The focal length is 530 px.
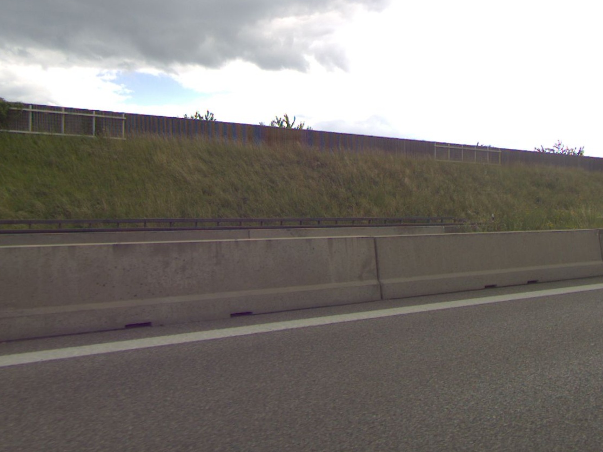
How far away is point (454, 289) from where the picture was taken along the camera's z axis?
28.2 feet

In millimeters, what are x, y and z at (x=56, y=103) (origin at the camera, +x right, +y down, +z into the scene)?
(-16549, -7922, 34297)

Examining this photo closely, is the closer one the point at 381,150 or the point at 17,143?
the point at 17,143

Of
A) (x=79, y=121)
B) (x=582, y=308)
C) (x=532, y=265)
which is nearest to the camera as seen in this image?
(x=582, y=308)

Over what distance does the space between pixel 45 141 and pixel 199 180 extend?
9.95 m

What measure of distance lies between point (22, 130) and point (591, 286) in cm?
3287

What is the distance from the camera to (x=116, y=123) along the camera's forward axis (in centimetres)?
3663

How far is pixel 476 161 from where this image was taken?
56658mm

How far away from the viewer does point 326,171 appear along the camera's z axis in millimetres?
42636

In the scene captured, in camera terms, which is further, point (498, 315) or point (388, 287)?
point (388, 287)

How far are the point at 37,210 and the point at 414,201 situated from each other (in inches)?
1108

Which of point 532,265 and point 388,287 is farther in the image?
point 532,265

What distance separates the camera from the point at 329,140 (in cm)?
4758

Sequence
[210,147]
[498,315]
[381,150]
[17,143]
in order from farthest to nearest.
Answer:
[381,150], [210,147], [17,143], [498,315]

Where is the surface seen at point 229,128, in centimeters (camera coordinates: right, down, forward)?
(-581, -752, 4184)

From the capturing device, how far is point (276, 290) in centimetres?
689

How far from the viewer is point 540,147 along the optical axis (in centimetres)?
7668

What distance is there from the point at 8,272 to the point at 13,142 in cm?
3030

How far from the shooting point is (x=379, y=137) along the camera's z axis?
51.0 m

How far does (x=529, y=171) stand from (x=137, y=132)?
4338 centimetres

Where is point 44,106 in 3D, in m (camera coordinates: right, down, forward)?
(-17.12, -7.63, 33.71)

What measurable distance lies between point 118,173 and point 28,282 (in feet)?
93.7

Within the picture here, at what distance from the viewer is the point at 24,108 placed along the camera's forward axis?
33109 millimetres
